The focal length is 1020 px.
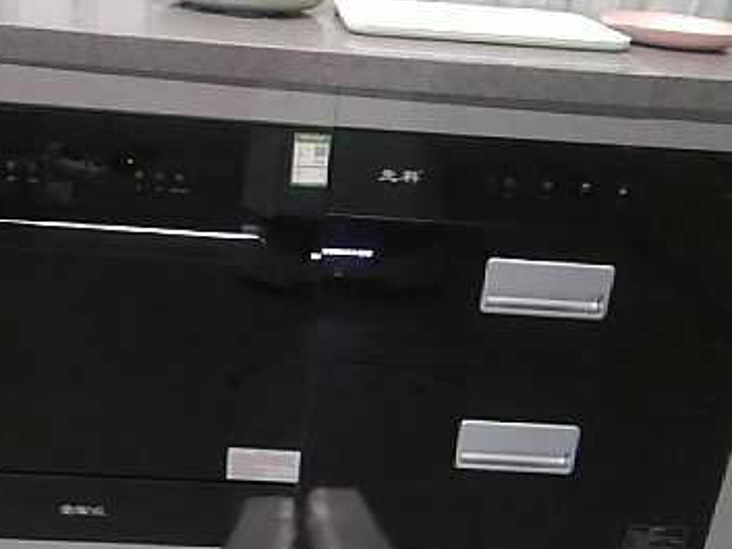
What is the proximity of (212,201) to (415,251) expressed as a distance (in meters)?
0.262

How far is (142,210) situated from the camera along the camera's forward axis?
1.239 meters

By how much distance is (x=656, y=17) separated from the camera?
63.29 inches

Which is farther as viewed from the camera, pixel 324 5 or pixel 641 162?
pixel 324 5

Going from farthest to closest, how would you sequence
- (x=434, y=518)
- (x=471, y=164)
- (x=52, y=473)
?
(x=434, y=518) > (x=52, y=473) > (x=471, y=164)

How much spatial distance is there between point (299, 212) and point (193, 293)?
17.0 cm

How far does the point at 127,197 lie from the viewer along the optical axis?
4.041 feet

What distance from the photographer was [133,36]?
3.797 ft

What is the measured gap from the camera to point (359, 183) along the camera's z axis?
1257mm

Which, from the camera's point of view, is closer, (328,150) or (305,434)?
(328,150)

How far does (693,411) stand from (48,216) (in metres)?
0.890

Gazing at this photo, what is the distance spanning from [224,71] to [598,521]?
0.825 m

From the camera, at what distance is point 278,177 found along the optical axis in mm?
1243

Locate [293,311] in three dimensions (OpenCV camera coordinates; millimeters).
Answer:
(-93, 48, 1311)

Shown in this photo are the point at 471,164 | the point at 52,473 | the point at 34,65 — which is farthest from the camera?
the point at 52,473

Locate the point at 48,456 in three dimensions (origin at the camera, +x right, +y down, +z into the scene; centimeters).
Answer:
(-42.5, 24.5, 134.9)

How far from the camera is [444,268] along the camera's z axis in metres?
1.313

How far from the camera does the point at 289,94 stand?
1206mm

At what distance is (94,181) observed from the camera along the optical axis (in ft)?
3.998

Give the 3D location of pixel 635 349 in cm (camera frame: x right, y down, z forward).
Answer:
(35.4, 9.9, 138.5)

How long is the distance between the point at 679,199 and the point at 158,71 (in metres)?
0.654

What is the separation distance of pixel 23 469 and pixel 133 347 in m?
0.240

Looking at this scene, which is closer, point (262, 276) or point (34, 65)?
point (34, 65)
